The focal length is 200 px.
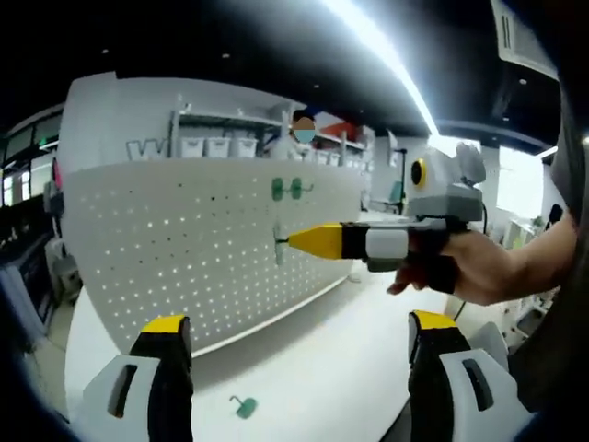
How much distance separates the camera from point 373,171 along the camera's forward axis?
16.781ft

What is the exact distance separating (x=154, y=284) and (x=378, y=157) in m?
5.730

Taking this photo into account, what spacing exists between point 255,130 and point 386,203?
229.4 centimetres

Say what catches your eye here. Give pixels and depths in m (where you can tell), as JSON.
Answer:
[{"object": "small green hook", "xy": [279, 243]}, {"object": "bright white pegboard", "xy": [202, 249], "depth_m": 0.286}, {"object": "loose green hook", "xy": [242, 406]}]

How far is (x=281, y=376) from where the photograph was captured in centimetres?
28.6

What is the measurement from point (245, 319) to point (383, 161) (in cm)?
552.4

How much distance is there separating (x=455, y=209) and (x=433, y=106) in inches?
176.02

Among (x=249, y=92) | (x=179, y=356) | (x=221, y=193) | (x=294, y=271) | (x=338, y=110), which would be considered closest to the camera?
(x=179, y=356)

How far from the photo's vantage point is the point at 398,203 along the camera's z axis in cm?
206.0

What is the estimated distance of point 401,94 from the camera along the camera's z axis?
2.673 metres

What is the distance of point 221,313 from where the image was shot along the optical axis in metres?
0.333

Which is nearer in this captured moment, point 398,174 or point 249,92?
point 249,92

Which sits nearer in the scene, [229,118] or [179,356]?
[179,356]

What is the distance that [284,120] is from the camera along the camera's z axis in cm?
255.6

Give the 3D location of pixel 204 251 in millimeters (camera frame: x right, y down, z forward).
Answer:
(-150, 43, 289)

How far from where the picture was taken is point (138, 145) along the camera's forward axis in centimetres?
176.1

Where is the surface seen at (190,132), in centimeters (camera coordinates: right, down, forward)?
(-144.7, -126.5, 215.7)

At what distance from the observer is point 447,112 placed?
2780mm
